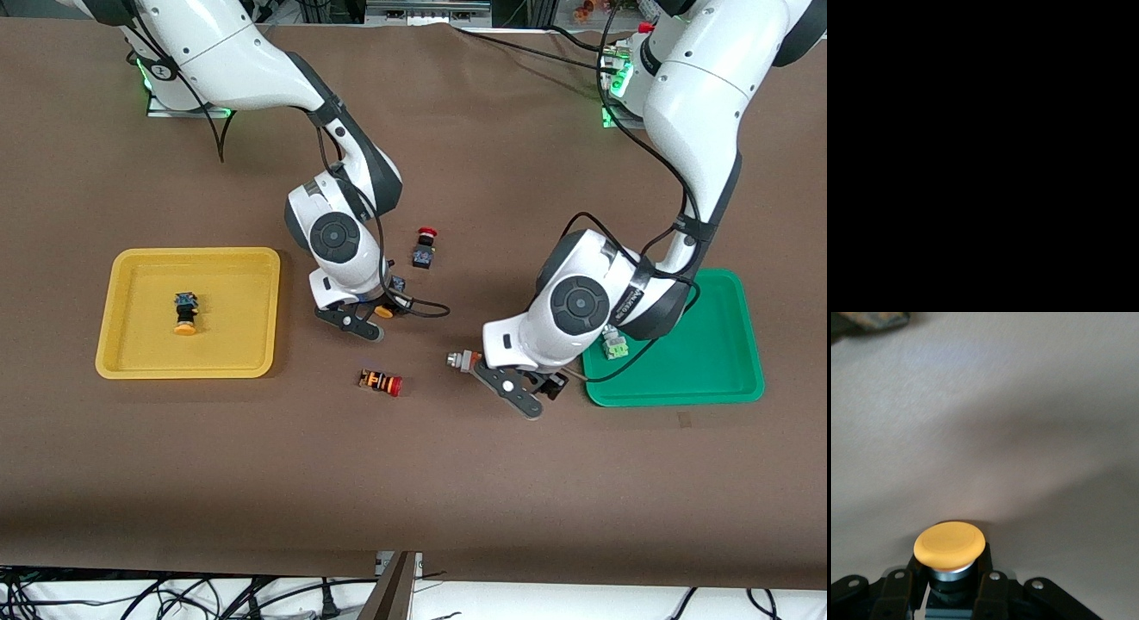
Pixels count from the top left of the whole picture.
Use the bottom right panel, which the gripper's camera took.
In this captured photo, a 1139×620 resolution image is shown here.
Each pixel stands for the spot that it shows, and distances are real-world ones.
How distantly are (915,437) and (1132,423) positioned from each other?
0.12 m

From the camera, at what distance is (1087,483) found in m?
0.15

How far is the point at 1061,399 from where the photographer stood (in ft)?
0.44

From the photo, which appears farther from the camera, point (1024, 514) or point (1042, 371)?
point (1024, 514)

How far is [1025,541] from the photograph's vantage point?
0.16 m

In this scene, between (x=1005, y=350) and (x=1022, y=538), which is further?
(x=1022, y=538)

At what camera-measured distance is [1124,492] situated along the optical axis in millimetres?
147

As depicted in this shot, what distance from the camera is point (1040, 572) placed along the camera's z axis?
0.16m

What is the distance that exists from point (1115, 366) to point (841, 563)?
0.688 feet

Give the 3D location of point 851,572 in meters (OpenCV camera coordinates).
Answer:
(-0.094, 0.075, 0.169)

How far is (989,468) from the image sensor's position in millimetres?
146

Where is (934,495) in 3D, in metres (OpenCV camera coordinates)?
(-0.031, 0.018, 0.152)

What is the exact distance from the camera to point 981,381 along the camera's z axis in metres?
0.13

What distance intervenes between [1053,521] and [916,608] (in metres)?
0.09

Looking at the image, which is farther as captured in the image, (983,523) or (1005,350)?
(983,523)

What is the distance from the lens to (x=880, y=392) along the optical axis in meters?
0.14

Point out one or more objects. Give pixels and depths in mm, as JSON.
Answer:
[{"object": "cap", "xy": [949, 543], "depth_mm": 131}]

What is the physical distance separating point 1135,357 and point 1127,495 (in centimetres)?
7.5
